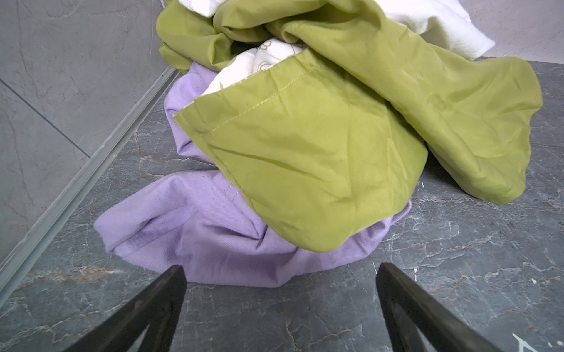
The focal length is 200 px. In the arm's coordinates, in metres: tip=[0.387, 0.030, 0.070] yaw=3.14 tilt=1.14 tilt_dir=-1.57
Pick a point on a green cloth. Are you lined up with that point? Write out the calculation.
Green cloth: pixel (304, 135)
Spot straight below the gripper: (280, 299)
Gap right in the picture ≈ 0.014 m
Gap up in the picture ≈ 0.064 m
Picture right, in the arm's axes = (cos(yaw), sin(yaw)) = (cos(3.14), sin(3.14)) = (-1.000, 0.002)
Picture up, in the arm's axes = (-sin(yaw), cos(yaw)) = (-0.002, -1.000)
Move = gap right × picture right + gap up × picture up = 0.014 × (-1.000, 0.002) + 0.064 × (-0.002, -1.000) = (-0.014, -0.064) m
New position = tip + move = (0.387, 0.030) + (-0.014, -0.064) = (0.373, -0.034) m
Distance to move = √((-0.014)² + (-0.064)²) = 0.066 m
Lined up (within 0.02 m)? 0.066 ≥ 0.02, so no
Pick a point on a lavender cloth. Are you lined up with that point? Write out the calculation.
Lavender cloth: pixel (189, 223)
Spot straight below the gripper: (280, 299)
Gap right in the picture ≈ -0.073 m
Gap up in the picture ≈ 0.047 m
Picture right, in the arm's axes = (cos(yaw), sin(yaw)) = (cos(3.14), sin(3.14)) = (-1.000, 0.002)
Picture up, in the arm's axes = (-sin(yaw), cos(yaw)) = (-0.002, -1.000)
Move = gap right × picture right + gap up × picture up = -0.073 × (-1.000, 0.002) + 0.047 × (-0.002, -1.000) = (0.073, -0.047) m
New position = tip + move = (0.387, 0.030) + (0.073, -0.047) = (0.460, -0.017) m
Distance to move = √(0.073² + (-0.047)²) = 0.087 m
Lined up (within 0.02 m)? 0.087 ≥ 0.02, so no
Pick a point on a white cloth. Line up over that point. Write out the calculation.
White cloth: pixel (437, 18)
Spot straight below the gripper: (280, 299)
Gap right in the picture ≈ 0.135 m
Gap up in the picture ≈ 0.175 m
Picture right, in the arm's axes = (cos(yaw), sin(yaw)) = (cos(3.14), sin(3.14)) = (-1.000, 0.002)
Picture up, in the arm's axes = (-sin(yaw), cos(yaw)) = (-0.002, -1.000)
Move = gap right × picture right + gap up × picture up = 0.135 × (-1.000, 0.002) + 0.175 × (-0.002, -1.000) = (-0.135, -0.175) m
New position = tip + move = (0.387, 0.030) + (-0.135, -0.175) = (0.252, -0.145) m
Distance to move = √((-0.135)² + (-0.175)²) = 0.221 m
Lined up to begin with (within 0.02 m)? 0.221 ≥ 0.02, so no
